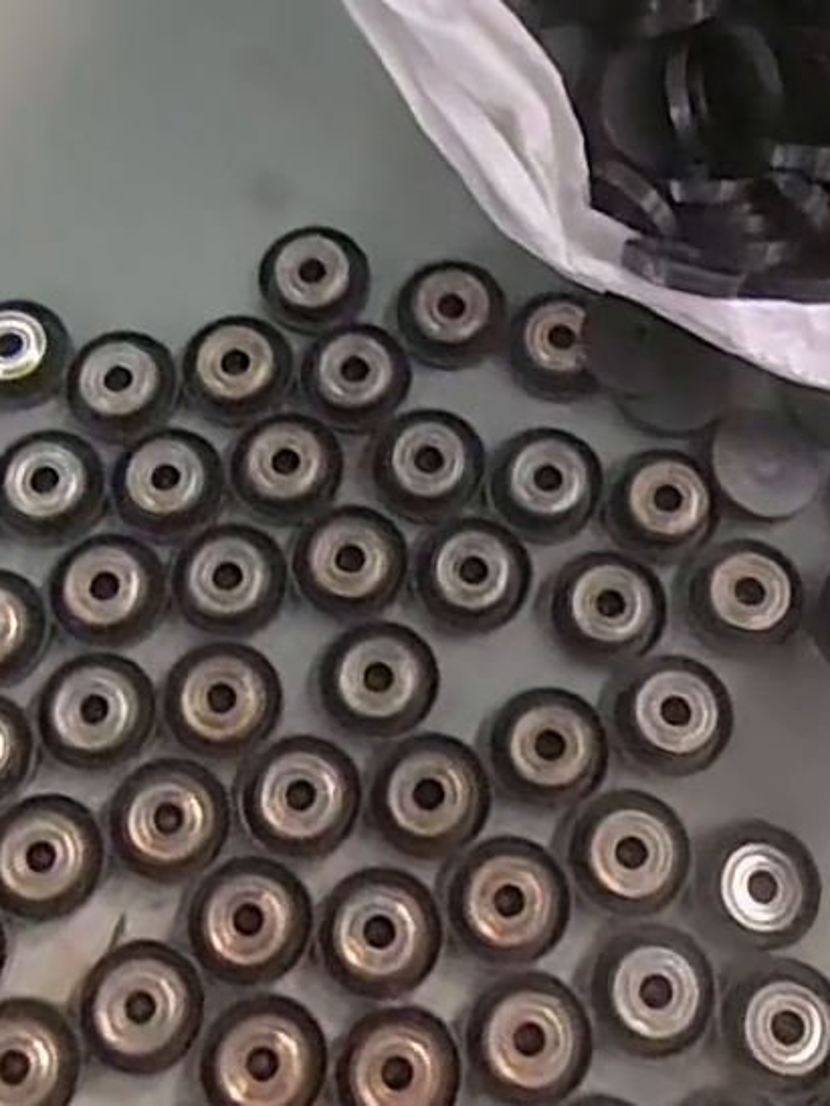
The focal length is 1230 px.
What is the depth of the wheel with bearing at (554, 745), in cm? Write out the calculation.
Opposite edges: (488, 745), (607, 745)
Actual span ≈ 3.2 cm
Span in the image = 607 − 488 = 119 px
Distance = focal length × actual span / span in the image = 1230 × 3.2 / 119 = 33.1 cm
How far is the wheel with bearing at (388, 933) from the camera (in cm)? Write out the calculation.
Opposite edges: (380, 868), (380, 997)
Actual span ≈ 3.3 cm
Span in the image = 997 − 868 = 129 px
Distance = focal length × actual span / span in the image = 1230 × 3.3 / 129 = 31.5 cm
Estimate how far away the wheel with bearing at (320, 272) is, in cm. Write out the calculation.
Opposite edges: (258, 278), (370, 278)
Actual span ≈ 3.3 cm
Span in the image = 370 − 258 = 112 px
Distance = focal length × actual span / span in the image = 1230 × 3.3 / 112 = 36.2 cm
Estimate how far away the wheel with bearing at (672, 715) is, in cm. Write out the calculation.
Opposite edges: (611, 715), (733, 715)
Actual span ≈ 3.3 cm
Span in the image = 733 − 611 = 122 px
Distance = focal length × actual span / span in the image = 1230 × 3.3 / 122 = 33.3 cm
